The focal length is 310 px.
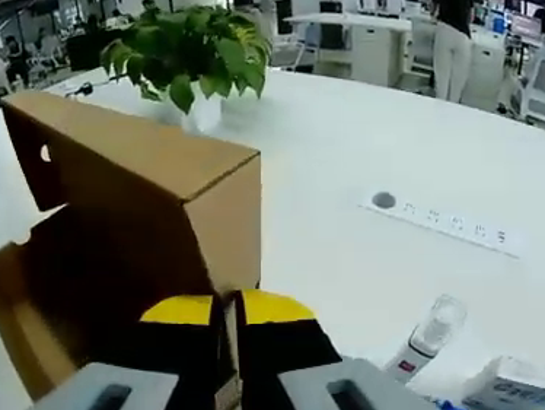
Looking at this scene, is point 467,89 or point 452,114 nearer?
point 452,114

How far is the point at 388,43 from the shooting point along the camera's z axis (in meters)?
2.499

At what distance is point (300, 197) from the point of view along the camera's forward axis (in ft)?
1.594

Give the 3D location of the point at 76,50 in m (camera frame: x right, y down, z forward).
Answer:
(-1.823, -1.411, 2.179)

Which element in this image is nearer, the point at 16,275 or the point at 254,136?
the point at 16,275

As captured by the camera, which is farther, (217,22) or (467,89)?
(467,89)

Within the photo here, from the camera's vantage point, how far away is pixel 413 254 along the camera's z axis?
0.382m

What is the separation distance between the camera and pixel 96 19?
4652 millimetres

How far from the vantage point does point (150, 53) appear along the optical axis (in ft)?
1.628

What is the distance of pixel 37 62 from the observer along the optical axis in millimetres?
3862

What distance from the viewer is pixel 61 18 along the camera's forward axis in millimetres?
4136

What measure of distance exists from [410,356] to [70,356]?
13.02 inches

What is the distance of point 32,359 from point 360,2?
6086 mm

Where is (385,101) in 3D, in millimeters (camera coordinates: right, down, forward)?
(331, -281, 802)

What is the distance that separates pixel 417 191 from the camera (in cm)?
48.4

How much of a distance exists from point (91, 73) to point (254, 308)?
5.629 feet

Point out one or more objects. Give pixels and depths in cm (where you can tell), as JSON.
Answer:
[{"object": "white pack", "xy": [518, 387]}, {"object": "socket strip", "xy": [442, 222], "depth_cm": 42.4}, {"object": "spray bottle", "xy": [423, 339], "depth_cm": 19.6}, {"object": "box", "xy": [131, 234]}, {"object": "potted plant", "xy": [190, 59], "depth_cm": 53.2}]

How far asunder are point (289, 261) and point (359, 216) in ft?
0.441
